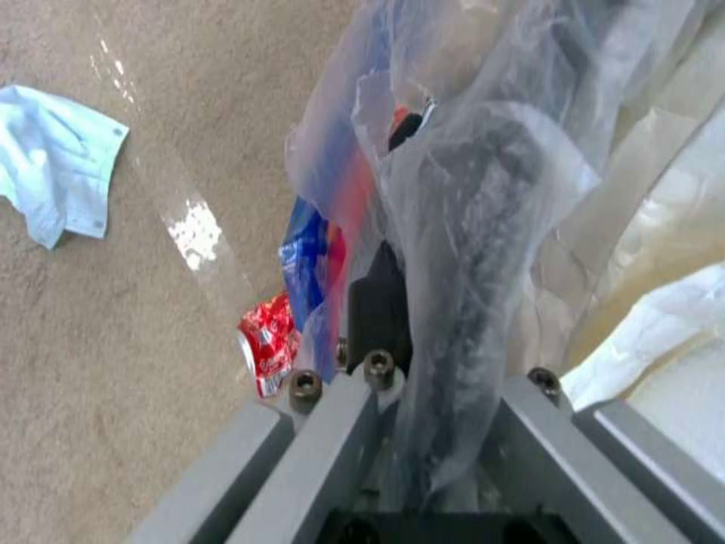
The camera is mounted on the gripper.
the point at (171, 31) distance to camera (centimetres): 37
the red soda can at (265, 354) range from camera (centimetres): 36
the point at (163, 461) distance to camera (centimetres): 36
lens-to-point at (103, 165) distance (centimetres): 35
the red soda can at (265, 354)–the point at (264, 153) distance (centimetres): 16
camera depth of the point at (59, 208) (centimetres): 32
Euclidean distance the point at (163, 461) to the point at (103, 165) (centimetres): 22
